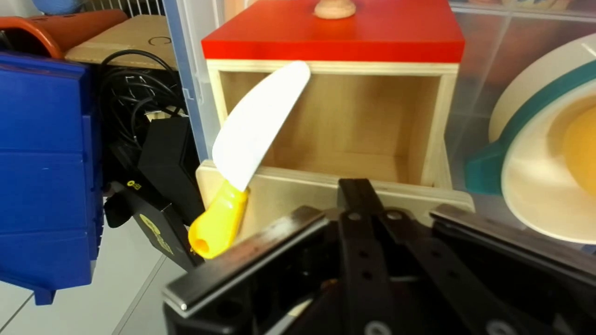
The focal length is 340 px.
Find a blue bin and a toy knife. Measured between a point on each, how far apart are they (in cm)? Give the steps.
Blue bin: pixel (42, 177), depth ≈ 44.4 cm
Toy knife: pixel (260, 126), depth ≈ 15.9 cm
Difference in the image plane ≈ 31.5 cm
Depth difference = 44.4 − 15.9 = 28.5 cm
Straight-line distance = √(difference in the image plane² + depth difference²) = √(31.5² + 28.5²) = 42.5 cm
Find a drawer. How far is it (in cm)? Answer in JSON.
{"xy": [352, 126], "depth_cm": 26.3}
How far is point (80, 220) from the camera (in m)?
0.49
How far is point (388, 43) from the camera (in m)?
0.14
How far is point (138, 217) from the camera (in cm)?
63.0
